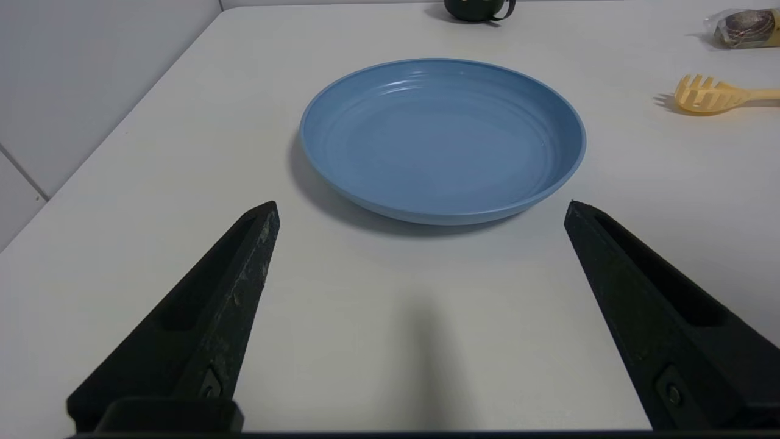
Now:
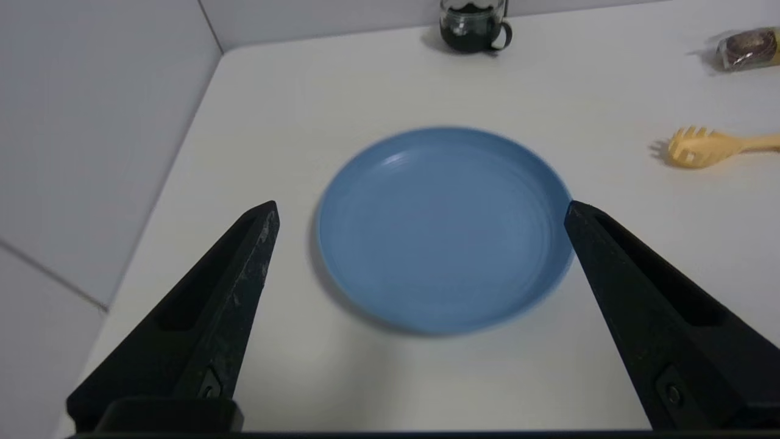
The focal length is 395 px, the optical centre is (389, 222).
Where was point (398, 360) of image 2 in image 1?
[383, 258]
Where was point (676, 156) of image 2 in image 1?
[683, 101]
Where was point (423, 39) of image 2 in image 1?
[426, 11]
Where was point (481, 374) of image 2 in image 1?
[478, 275]
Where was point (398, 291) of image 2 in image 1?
[388, 196]
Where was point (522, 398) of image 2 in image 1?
[525, 298]
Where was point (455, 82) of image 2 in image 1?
[457, 42]
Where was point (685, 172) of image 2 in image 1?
[691, 117]
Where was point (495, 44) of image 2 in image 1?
[497, 15]
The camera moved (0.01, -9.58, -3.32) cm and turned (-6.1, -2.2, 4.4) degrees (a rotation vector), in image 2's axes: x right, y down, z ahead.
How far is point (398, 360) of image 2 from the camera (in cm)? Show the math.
Match in image 1: (383, 258)
Lens distortion: small
Without the rotation = (383, 258) rotated by (6.1, 2.2, -4.4) degrees = (399, 216)
Parallax in y = 216 - 360 = -144 px
Pixels from centre = 216 - 222 = -6 px
Depth = (focal length × move down - pixels from centre × move ahead) / parallax = (395 × (-9.58) - (-6) × (-3.32)) / (-144) = (-3784.1 - 19.92) / (-144) = -3804.02 / (-144) = 26.4 cm
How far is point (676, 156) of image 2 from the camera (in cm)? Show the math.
Match in image 1: (683, 101)
Lens distortion: small
Without the rotation = (683, 101) rotated by (6.1, 2.2, -4.4) degrees = (708, 24)
Parallax in y = 24 - 156 = -132 px
Pixels from centre = 24 - 222 = -198 px
Depth = (focal length × move down - pixels from centre × move ahead) / parallax = (395 × (-9.58) - (-198) × (-3.32)) / (-132) = (-3784.1 - 657.36) / (-132) = -4441.46 / (-132) = 33.6 cm
